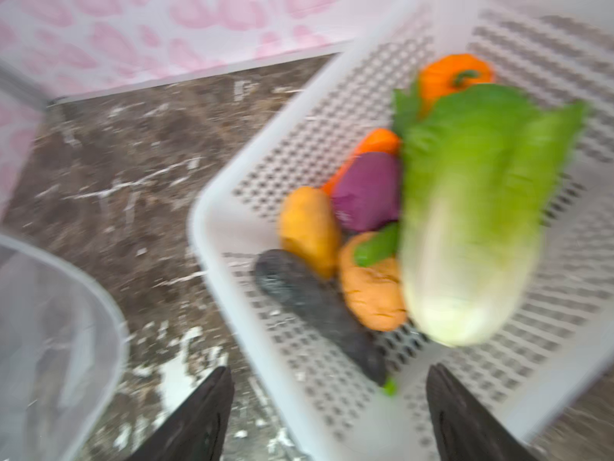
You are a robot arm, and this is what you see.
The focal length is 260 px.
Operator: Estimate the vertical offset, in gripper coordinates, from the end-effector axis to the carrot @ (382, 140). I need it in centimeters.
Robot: Up by 4.5 centimeters.
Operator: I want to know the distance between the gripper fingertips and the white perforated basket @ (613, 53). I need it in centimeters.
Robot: Approximately 29.4 centimeters.
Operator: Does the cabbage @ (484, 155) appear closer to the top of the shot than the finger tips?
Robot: Yes.
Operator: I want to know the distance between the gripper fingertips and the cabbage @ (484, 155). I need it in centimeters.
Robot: Approximately 16.6 centimeters.
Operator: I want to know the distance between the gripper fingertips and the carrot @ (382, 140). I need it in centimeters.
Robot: Approximately 23.2 centimeters.
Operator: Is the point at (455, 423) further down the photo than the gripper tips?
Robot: Yes.
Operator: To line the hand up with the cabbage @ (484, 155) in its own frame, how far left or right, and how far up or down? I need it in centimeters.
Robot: Right by 10.8 centimeters; up by 5.2 centimeters.
